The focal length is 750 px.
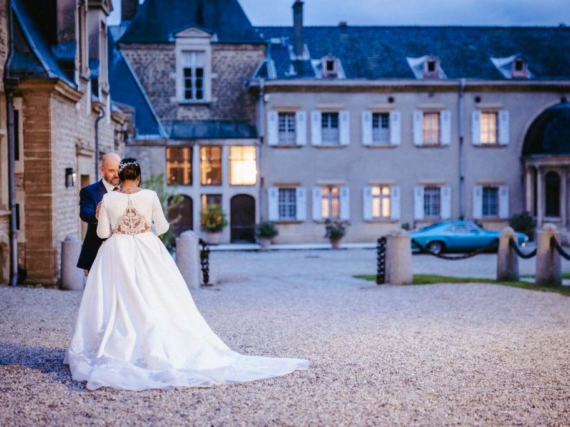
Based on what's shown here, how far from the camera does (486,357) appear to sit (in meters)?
7.28

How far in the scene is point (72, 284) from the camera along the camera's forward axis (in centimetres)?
1307

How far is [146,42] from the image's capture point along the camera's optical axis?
31.3 meters

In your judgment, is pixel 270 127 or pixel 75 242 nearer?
pixel 75 242

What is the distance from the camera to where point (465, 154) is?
30979 mm

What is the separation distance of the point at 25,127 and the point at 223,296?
186 inches

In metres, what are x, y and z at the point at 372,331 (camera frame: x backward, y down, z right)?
(-8.95, 1.41, 1.05)

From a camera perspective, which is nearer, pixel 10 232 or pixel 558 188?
pixel 10 232

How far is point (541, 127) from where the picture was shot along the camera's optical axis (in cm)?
3064

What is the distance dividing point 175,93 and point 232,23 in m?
3.88

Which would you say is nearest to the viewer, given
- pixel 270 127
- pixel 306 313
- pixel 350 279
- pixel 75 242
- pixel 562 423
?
pixel 562 423

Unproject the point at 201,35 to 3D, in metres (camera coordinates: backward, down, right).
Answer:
(-31.37, -7.43, -3.48)

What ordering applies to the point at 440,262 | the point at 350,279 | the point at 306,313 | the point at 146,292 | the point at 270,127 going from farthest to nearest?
1. the point at 270,127
2. the point at 440,262
3. the point at 350,279
4. the point at 306,313
5. the point at 146,292

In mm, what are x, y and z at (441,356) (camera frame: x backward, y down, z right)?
(-7372, 1404, 1540)

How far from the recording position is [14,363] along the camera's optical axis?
6724 millimetres

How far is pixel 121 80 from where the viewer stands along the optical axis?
30955mm

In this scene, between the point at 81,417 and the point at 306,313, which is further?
the point at 306,313

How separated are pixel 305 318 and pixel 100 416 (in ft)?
17.0

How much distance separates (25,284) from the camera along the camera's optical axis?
44.2ft

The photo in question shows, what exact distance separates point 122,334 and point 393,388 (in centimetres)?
230

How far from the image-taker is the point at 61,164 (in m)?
14.3

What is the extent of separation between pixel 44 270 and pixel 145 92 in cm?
1888

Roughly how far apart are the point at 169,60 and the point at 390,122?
959cm
